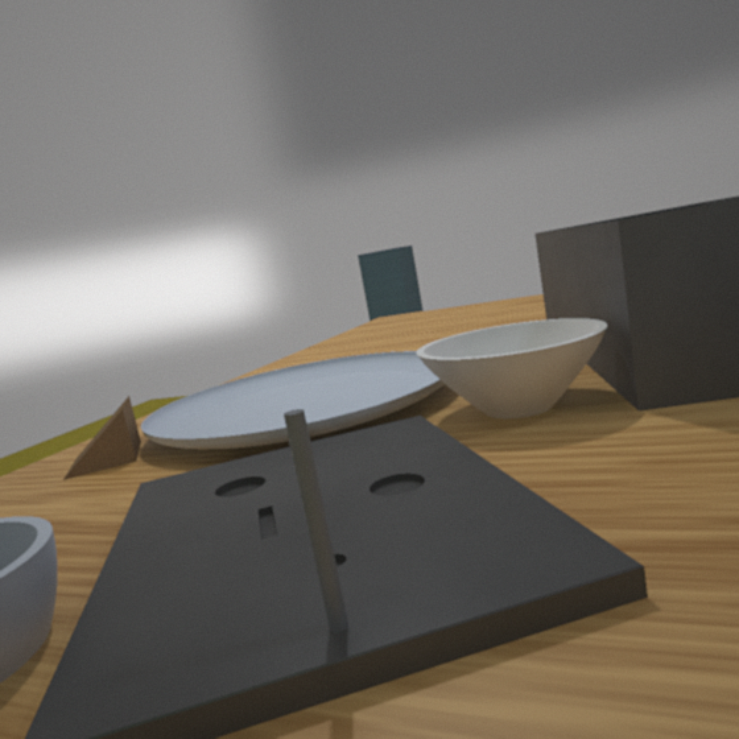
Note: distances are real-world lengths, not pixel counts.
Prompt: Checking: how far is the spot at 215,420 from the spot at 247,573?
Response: 30.2 centimetres.

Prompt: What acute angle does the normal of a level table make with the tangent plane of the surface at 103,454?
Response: 0 degrees.

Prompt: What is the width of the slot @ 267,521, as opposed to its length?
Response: 0.7 centimetres.

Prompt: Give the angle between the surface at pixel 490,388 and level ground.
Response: 51 degrees.

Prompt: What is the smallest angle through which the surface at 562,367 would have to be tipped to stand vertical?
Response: 37 degrees.

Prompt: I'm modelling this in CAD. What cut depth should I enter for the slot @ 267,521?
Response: 0.4 centimetres.

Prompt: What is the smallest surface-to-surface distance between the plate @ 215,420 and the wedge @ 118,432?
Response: 0.6 centimetres.

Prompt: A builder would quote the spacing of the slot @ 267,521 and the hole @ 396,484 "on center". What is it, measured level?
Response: 5.9 centimetres.

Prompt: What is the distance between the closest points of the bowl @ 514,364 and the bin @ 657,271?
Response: 0.4 centimetres.

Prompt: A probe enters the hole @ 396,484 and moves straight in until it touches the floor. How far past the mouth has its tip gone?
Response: 0.4 centimetres.

